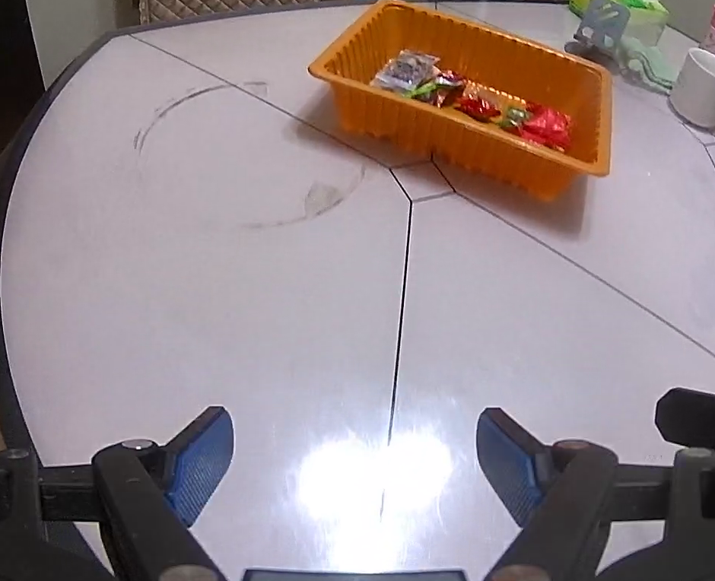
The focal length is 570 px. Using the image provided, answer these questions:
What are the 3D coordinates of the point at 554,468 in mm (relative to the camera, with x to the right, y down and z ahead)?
(36, 33, 97)

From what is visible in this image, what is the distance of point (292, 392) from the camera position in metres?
0.356

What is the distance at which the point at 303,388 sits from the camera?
359 millimetres

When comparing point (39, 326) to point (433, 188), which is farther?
point (433, 188)

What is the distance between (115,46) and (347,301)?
1.501 ft

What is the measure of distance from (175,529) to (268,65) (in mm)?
593

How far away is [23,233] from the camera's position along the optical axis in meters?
0.406

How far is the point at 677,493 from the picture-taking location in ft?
0.243

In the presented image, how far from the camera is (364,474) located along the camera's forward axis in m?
0.328

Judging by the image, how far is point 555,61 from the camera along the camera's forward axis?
1.838 ft

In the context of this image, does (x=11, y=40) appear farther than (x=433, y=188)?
Yes

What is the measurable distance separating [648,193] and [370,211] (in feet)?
0.999

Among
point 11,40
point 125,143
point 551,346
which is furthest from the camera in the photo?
point 11,40

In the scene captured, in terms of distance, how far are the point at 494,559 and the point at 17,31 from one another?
2.667 metres

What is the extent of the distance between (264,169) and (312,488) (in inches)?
10.99

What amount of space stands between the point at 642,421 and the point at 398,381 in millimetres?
184

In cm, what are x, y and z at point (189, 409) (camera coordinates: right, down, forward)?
(-10.5, 7.5, 34.0)

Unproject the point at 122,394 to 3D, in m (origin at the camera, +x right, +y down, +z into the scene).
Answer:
(-0.151, 0.067, 0.338)

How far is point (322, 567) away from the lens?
0.955ft

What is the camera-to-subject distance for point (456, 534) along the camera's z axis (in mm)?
310

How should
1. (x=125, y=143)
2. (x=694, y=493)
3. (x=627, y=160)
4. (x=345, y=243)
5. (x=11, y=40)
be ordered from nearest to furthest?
(x=694, y=493) < (x=345, y=243) < (x=125, y=143) < (x=627, y=160) < (x=11, y=40)

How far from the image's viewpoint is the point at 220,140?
1.635ft

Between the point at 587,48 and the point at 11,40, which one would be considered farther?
the point at 11,40
